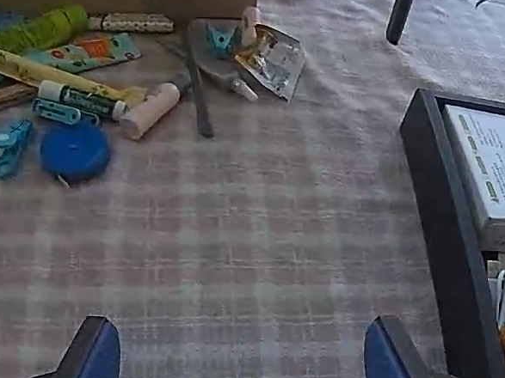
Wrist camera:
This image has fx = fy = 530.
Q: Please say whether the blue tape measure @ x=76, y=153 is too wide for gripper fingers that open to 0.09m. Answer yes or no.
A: no
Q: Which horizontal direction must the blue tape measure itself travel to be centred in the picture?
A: right
